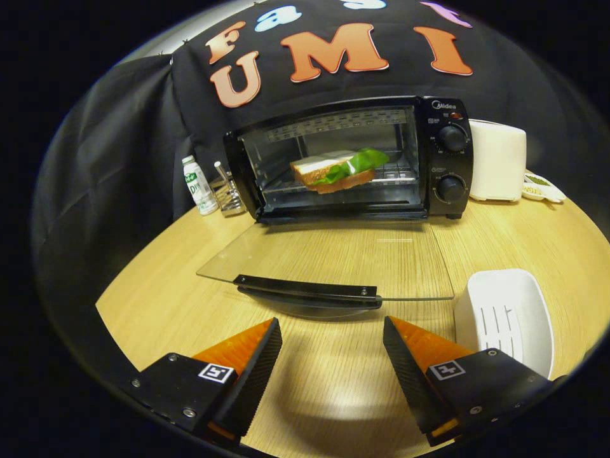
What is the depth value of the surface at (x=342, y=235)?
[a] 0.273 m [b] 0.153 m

[a]

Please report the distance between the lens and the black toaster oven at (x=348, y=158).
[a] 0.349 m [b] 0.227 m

[b]

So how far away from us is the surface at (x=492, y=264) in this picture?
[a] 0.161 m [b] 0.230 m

[a]

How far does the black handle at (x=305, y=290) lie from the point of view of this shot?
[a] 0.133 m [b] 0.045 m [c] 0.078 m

[a]

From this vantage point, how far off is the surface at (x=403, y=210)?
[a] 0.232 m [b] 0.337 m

[a]

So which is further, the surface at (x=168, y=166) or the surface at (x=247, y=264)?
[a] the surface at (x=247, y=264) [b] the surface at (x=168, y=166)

[b]

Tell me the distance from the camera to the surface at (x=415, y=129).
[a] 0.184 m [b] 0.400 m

[a]

